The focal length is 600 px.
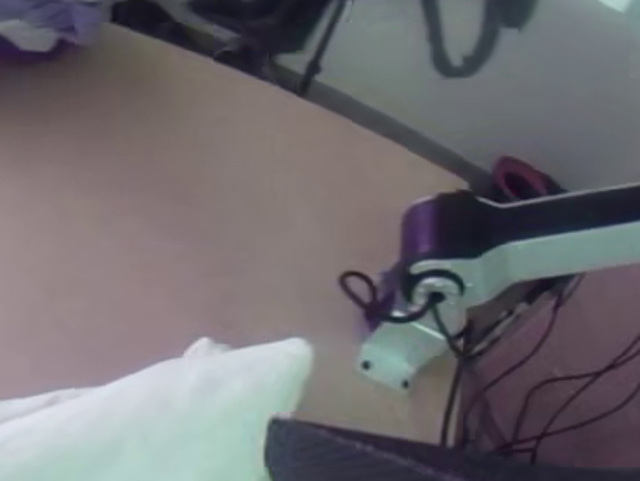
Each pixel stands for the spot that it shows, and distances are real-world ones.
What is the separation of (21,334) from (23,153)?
0.598 feet

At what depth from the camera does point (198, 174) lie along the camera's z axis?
542 mm

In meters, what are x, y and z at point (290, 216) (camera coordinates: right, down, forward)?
(-0.027, -0.022, 0.558)

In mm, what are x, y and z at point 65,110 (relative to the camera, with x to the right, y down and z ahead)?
(-237, -129, 526)

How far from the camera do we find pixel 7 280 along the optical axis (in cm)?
39.7

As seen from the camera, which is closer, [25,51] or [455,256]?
[455,256]

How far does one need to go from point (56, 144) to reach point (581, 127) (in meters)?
2.063

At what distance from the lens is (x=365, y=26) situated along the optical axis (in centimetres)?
199.1

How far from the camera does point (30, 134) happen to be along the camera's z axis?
0.490 m

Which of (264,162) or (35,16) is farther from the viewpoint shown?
(264,162)

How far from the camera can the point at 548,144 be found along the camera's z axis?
7.172 ft

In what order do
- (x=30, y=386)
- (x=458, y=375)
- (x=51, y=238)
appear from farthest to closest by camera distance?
1. (x=458, y=375)
2. (x=51, y=238)
3. (x=30, y=386)

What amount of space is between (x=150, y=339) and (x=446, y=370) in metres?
0.269

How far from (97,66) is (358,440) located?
1.935 feet

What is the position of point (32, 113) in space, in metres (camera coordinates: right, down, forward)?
(-0.263, -0.124, 0.507)

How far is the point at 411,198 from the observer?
2.150 feet

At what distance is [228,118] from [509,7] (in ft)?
1.227

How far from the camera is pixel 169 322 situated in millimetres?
436

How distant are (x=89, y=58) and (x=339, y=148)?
286 millimetres

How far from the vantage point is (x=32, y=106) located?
1.683 ft

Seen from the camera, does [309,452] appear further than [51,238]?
No

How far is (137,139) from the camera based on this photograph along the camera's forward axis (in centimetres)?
53.9

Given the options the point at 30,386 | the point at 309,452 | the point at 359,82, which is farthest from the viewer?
the point at 359,82
